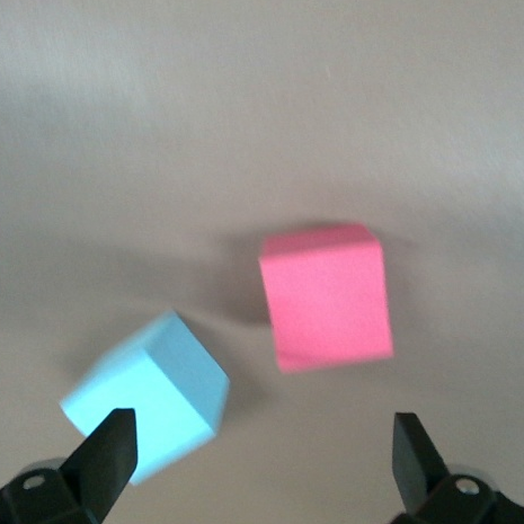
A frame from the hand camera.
What is the fingertip distance to the pink block at column 323, row 275, in centimeters? Leave out the unit.
8.3
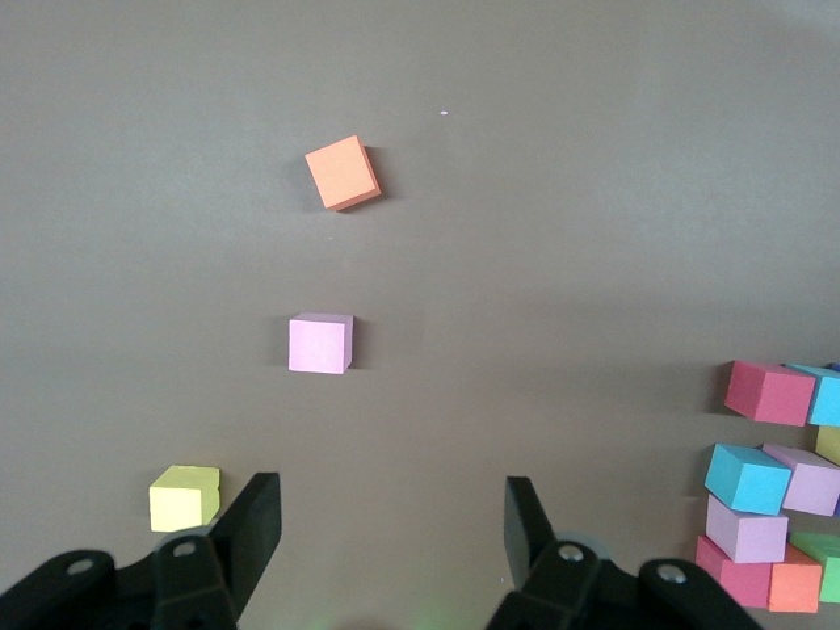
What is the fingertip distance to the orange block at column 345, row 180, in centimeters? Leave out the unit.
44.3
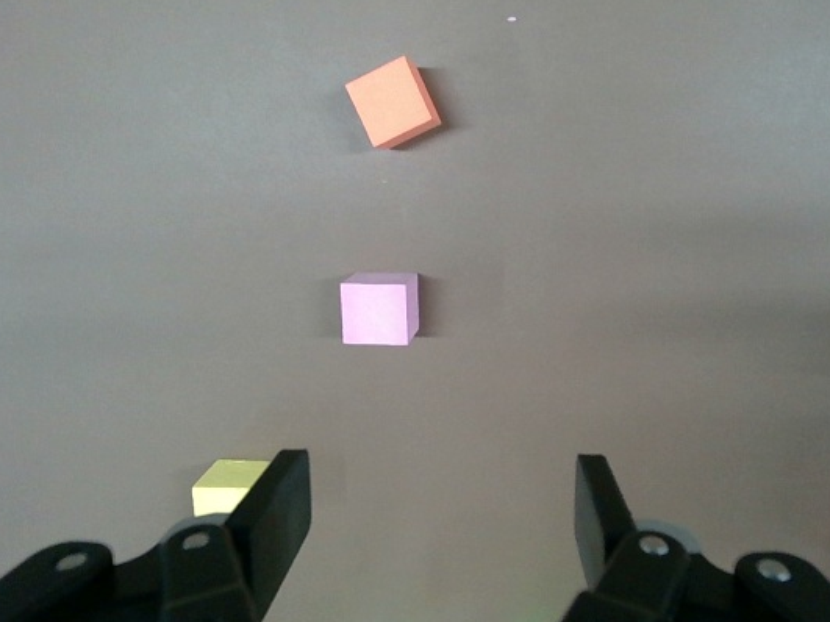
What is the fingertip distance to the pink block at column 379, row 302, in centimeters? Leave out the unit.
41.6
